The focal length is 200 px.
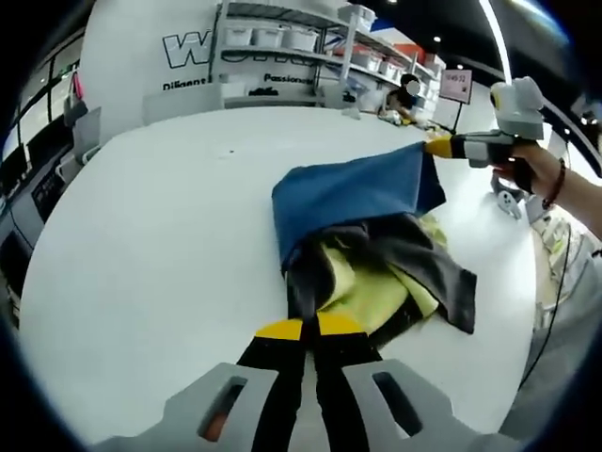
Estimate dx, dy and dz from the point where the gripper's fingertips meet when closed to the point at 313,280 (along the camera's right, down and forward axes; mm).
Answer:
(8, -15, 3)

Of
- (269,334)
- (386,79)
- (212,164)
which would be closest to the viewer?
(269,334)

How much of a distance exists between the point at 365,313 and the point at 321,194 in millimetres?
102

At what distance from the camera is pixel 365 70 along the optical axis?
2.011m

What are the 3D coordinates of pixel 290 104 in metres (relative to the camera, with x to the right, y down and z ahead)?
(-0.213, -1.674, 2.374)

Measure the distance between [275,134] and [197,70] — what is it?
223.2 centimetres

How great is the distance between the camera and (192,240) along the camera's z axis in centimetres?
17.7

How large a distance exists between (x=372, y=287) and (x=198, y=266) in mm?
147

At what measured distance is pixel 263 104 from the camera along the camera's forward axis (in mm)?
2114

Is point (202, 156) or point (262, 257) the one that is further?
point (202, 156)

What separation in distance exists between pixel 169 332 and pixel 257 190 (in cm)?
19.9

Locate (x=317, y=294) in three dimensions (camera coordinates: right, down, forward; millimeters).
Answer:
(7, 43, 121)

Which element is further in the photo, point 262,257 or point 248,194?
point 248,194

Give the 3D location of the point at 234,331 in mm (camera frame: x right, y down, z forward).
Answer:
(-50, 75, 121)

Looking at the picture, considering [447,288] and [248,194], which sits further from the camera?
[248,194]

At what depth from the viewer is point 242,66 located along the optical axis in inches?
70.06

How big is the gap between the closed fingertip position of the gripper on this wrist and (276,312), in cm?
2.8

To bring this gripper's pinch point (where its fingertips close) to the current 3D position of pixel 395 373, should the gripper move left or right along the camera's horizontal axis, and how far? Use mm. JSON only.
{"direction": "right", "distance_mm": 34}

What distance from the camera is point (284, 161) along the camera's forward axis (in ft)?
1.104

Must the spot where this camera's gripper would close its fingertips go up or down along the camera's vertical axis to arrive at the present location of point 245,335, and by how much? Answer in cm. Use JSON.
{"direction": "down", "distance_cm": 2.6}

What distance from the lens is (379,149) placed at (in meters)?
0.493

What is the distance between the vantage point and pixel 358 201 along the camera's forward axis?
159 millimetres

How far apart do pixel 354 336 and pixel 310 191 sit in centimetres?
13.1

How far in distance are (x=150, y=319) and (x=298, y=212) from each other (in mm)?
154

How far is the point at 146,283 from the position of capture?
131 millimetres

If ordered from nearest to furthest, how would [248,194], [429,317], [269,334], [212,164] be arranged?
[269,334] → [429,317] → [248,194] → [212,164]

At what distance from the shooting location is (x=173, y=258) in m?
0.157
